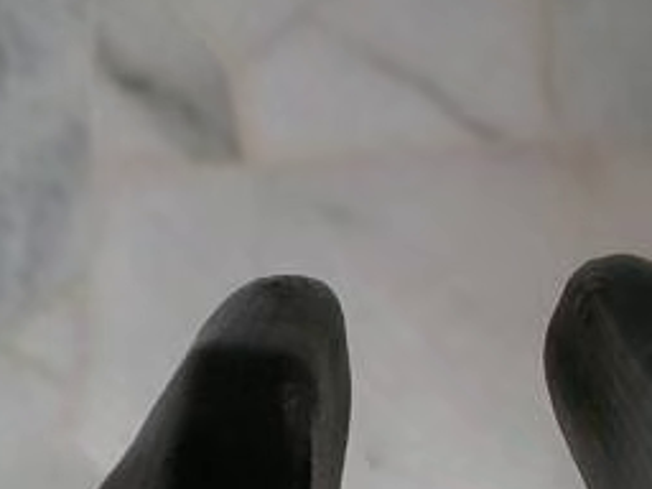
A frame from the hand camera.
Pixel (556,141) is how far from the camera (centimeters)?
63.9 cm.
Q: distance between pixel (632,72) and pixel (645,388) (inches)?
23.2 in.
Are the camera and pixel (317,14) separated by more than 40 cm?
Yes.
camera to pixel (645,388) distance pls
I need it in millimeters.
74 mm.
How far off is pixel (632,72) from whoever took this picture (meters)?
0.628 m.
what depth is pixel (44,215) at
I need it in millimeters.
715 mm.
